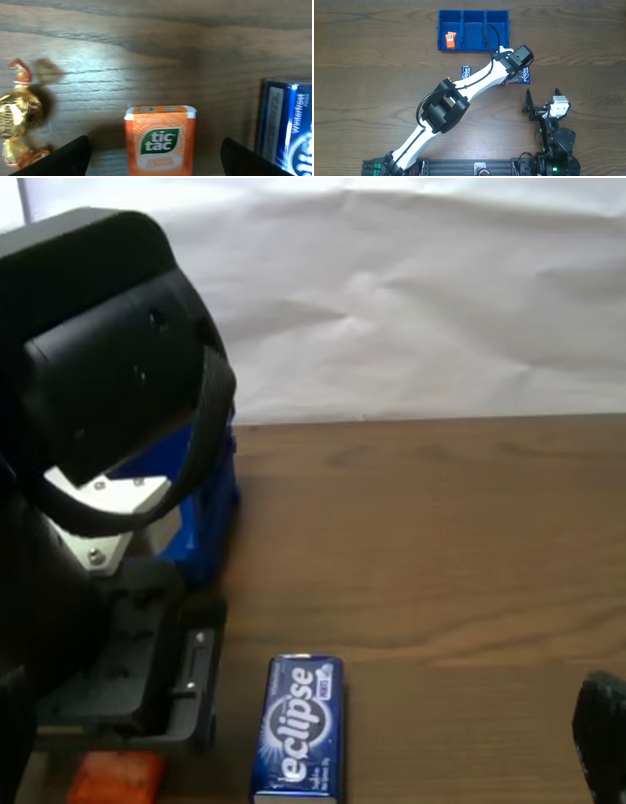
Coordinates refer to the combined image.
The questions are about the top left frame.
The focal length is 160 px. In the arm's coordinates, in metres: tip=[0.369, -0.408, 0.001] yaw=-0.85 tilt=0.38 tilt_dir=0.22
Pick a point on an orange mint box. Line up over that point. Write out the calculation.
Orange mint box: pixel (161, 139)
Spot straight below the gripper: (153, 147)
Gap right in the image: about 0.002 m
Gap up in the image: about 0.010 m
Image right, in the arm's axes = (cos(yaw), sin(yaw)) = (cos(-0.85), sin(-0.85)) = (0.660, -0.751)
Image up, in the arm's axes = (-sin(yaw), cos(yaw)) = (0.751, 0.660)
Move = gap right * image right + gap up * image up = 0.002 * (0.660, -0.751) + 0.010 * (0.751, 0.660) = (0.009, 0.005) m
New position = tip + move = (0.369, -0.408) + (0.009, 0.005) = (0.378, -0.403) m
Distance to move = sqrt(0.009^2 + 0.005^2) = 0.010 m
Lined up already (within 0.02 m)? 0.010 < 0.02, so yes
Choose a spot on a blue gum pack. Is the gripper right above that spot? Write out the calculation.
Blue gum pack: pixel (287, 129)
Spot straight below the gripper: (153, 147)
Gap right in the image: about 0.070 m
Gap up in the image: about 0.016 m
Image right, in the arm's axes = (cos(yaw), sin(yaw)) = (cos(-0.85), sin(-0.85)) = (0.660, -0.751)
Image up, in the arm's axes = (-sin(yaw), cos(yaw)) = (0.751, 0.660)
Move = gap right * image right + gap up * image up = 0.070 * (0.660, -0.751) + 0.016 * (0.751, 0.660) = (0.058, -0.042) m
New position = tip + move = (0.369, -0.408) + (0.058, -0.042) = (0.427, -0.450) m
Distance to move = sqrt(0.058^2 + (-0.042)^2) = 0.072 m
Lined up (within 0.02 m)? 0.072 >= 0.02, so no
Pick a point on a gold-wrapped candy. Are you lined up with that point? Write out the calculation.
Gold-wrapped candy: pixel (18, 122)
Spot straight below the gripper: (153, 147)
Gap right in the image: about -0.071 m
Gap up in the image: about 0.020 m
Image right, in the arm's axes = (cos(yaw), sin(yaw)) = (cos(-0.85), sin(-0.85)) = (0.660, -0.751)
Image up, in the arm's axes = (-sin(yaw), cos(yaw)) = (0.751, 0.660)
Move = gap right * image right + gap up * image up = -0.071 * (0.660, -0.751) + 0.020 * (0.751, 0.660) = (-0.032, 0.067) m
New position = tip + move = (0.369, -0.408) + (-0.032, 0.067) = (0.337, -0.341) m
Distance to move = sqrt((-0.032)^2 + 0.067^2) = 0.074 m
Lined up (within 0.02 m)? 0.074 >= 0.02, so no
